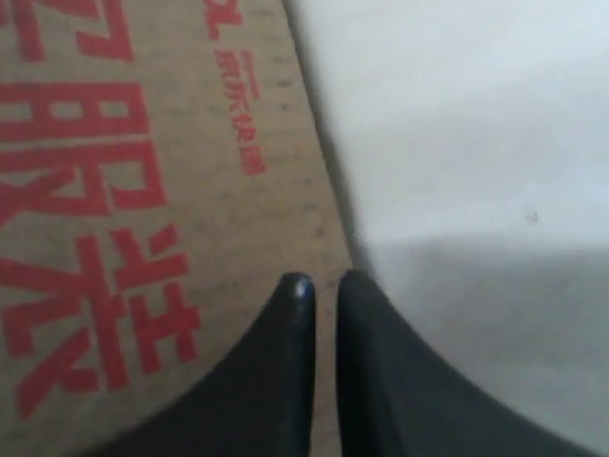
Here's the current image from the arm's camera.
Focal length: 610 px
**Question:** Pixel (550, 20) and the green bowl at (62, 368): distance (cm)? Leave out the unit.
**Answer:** green bowl not found

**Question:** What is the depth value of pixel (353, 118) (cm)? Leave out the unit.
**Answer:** 15.4

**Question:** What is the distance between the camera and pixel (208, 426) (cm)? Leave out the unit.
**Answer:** 6.6

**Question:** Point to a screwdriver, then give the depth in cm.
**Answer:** screwdriver not found

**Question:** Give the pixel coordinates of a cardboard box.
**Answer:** (94, 150)

